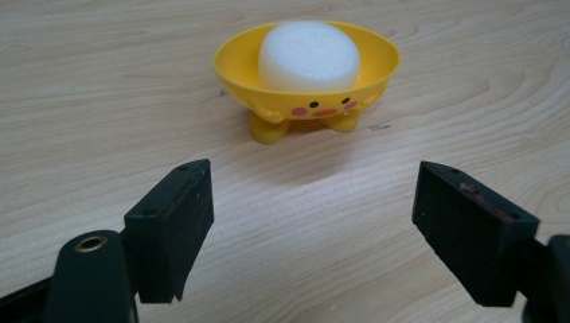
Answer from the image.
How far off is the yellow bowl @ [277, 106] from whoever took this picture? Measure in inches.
7.0in
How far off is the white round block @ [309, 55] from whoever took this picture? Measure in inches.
7.0in
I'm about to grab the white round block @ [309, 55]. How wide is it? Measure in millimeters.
63mm
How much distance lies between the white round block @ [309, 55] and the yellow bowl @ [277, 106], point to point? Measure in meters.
0.037m
